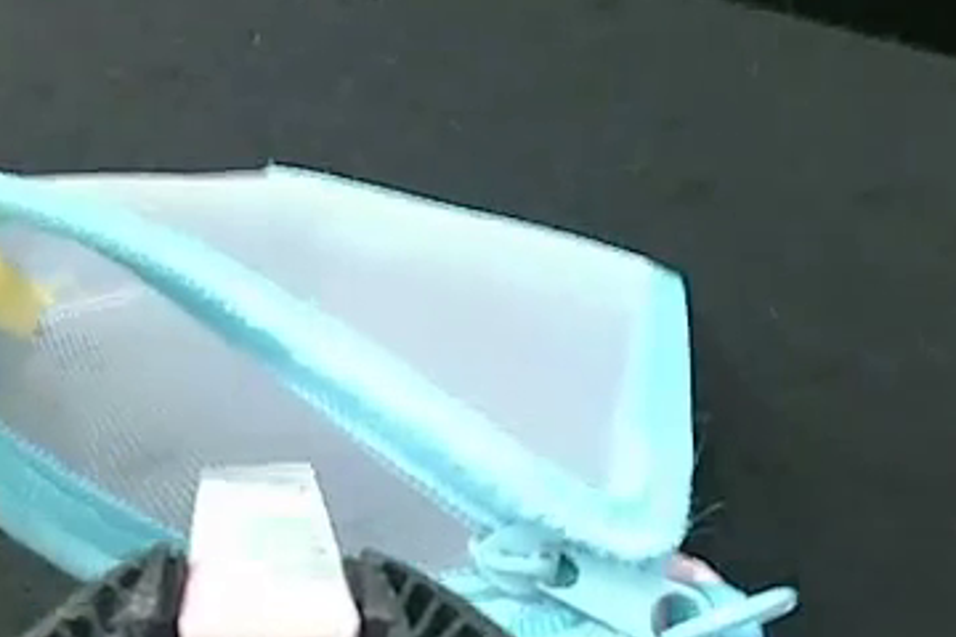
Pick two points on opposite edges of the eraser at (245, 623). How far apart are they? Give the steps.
Real size ≈ 1.8 cm
Edge pixels: (179, 623), (359, 623)
Size in pixels = 359 - 179 = 180 px
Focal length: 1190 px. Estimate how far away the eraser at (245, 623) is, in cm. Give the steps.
Distance from the camera = focal length · real size / size in pixels = 1190 · 1.8 / 180 = 11.9 cm
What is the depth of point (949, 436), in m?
0.30
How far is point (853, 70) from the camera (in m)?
0.41
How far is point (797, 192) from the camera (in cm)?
36.7
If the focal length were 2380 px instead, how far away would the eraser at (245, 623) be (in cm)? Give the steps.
Distance from the camera = focal length · real size / size in pixels = 2380 · 1.8 / 180 = 23.8 cm
